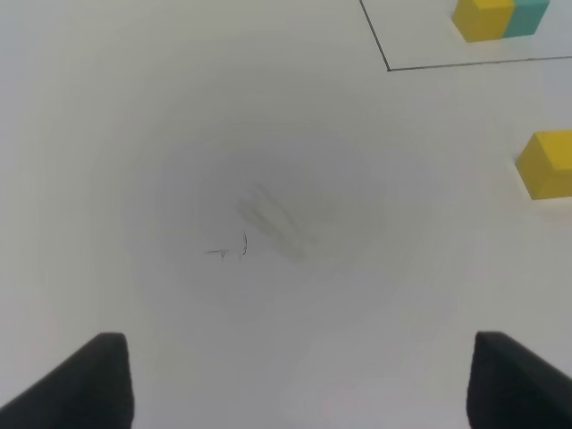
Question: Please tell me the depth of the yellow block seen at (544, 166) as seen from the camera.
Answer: 42.1 centimetres

